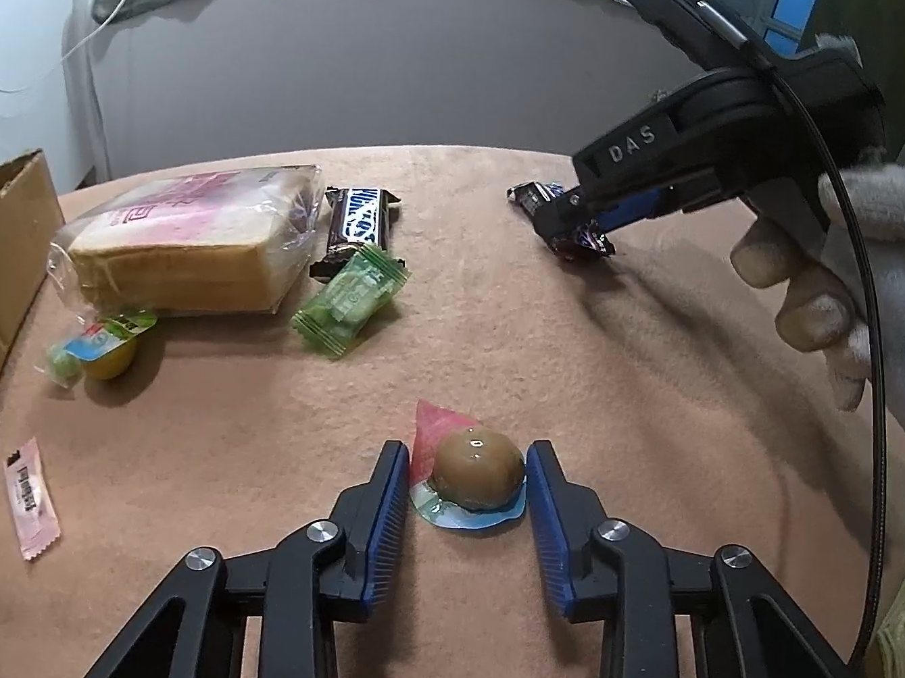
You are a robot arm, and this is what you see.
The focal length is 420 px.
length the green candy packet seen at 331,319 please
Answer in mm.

Roughly 47 mm

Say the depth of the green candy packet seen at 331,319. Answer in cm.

Roughly 15.3 cm

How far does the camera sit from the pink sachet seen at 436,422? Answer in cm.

Roughly 14.0 cm

